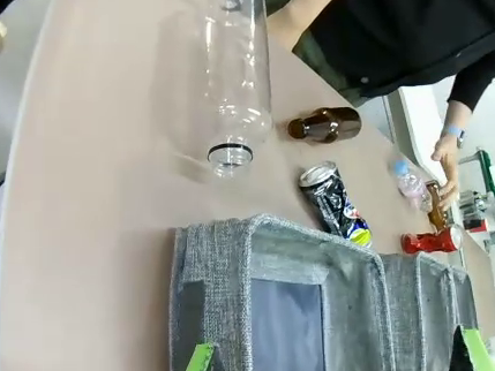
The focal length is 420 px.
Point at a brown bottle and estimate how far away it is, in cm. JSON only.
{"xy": [329, 125], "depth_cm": 57.7}
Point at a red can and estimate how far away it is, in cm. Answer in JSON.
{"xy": [447, 241], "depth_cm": 78.5}
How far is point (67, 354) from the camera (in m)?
0.26
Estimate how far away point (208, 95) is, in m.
0.44
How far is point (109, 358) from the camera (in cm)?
28.4
